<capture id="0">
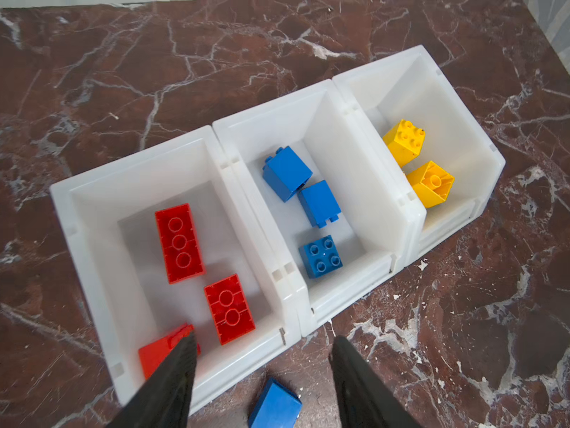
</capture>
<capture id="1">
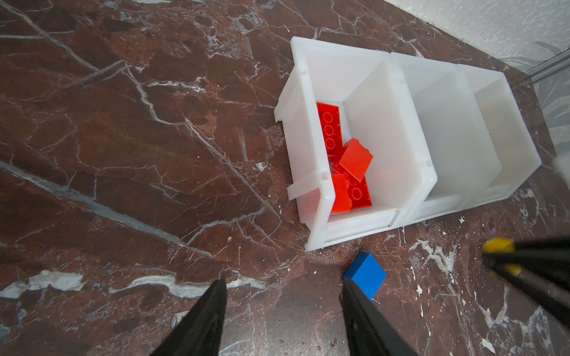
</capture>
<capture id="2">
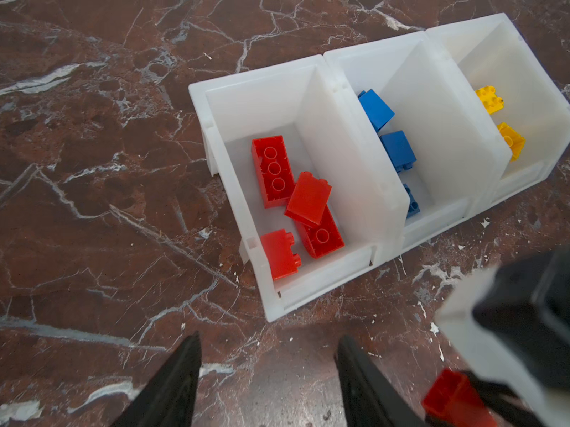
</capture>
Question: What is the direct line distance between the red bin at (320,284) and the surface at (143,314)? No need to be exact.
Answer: About 0.16 metres apart.

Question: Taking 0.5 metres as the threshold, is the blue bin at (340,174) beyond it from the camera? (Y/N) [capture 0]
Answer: N

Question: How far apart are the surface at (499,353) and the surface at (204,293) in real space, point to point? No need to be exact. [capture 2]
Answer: Best guess: 0.20 metres.

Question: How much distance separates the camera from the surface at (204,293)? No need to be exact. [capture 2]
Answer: 0.22 metres, roughly.

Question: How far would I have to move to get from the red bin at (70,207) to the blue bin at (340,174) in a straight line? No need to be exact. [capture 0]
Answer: 0.23 metres or so.

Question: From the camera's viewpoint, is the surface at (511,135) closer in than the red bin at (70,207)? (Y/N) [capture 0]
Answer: N

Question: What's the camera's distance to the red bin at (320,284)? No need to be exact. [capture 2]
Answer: The depth is 0.21 metres.

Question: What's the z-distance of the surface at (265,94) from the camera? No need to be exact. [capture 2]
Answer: 0.21 metres, roughly.

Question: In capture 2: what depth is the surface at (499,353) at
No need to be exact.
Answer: It's roughly 0.08 metres from the lens.

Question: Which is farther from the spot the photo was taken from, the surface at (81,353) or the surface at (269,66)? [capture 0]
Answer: The surface at (269,66) is the farther one.

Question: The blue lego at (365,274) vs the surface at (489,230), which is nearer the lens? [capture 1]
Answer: The blue lego at (365,274), it seems.

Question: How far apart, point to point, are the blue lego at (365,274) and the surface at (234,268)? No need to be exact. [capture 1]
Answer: My estimate is 0.14 metres.

